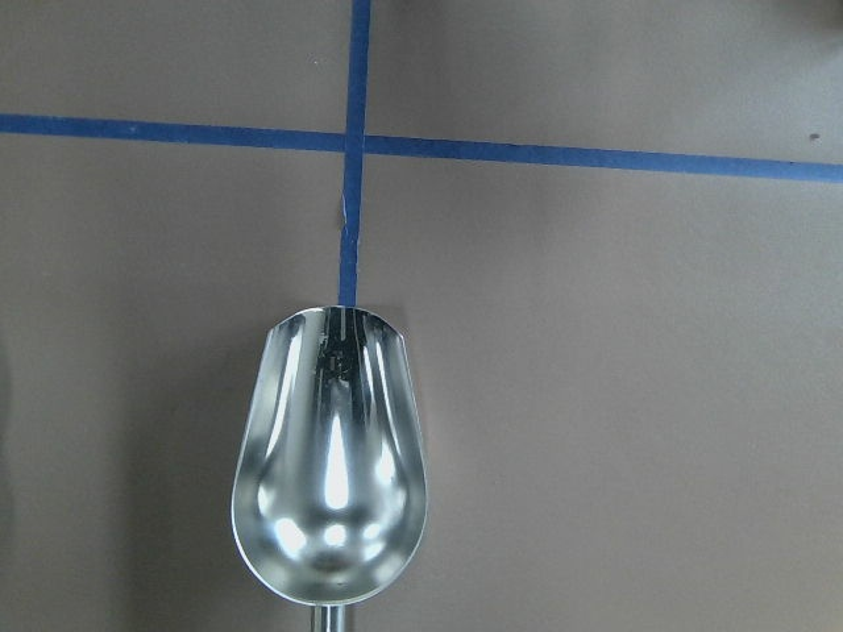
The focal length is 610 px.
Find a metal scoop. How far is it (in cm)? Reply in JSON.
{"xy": [329, 499], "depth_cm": 31.4}
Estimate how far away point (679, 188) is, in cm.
34.1
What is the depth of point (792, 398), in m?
0.35
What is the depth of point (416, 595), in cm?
34.8
